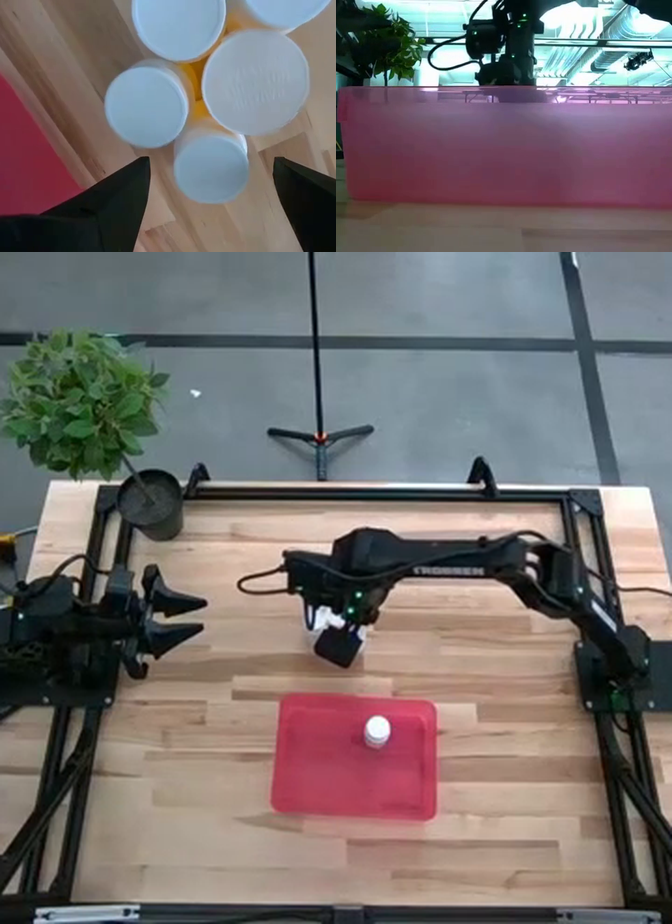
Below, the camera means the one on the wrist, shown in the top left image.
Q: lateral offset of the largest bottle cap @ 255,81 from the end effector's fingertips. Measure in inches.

0.6 inches to the right.

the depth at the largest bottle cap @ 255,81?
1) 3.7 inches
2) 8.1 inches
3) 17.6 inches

1

